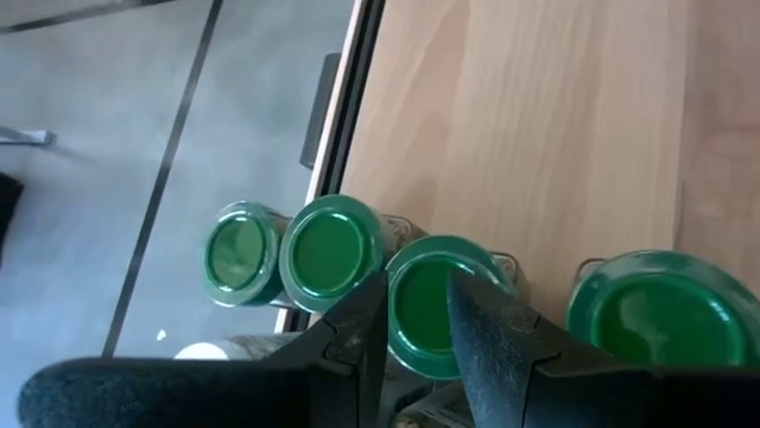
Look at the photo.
When the green-lidded spice jar @ (244, 283) is dragged toward the photo's centre, which side of it trails, left or right? left
If the gripper slid straight sideways into the green-lidded spice jar @ (244, 283), which side of the green-lidded spice jar @ (244, 283), as the camera sees it, would not take the hit, left or right? left
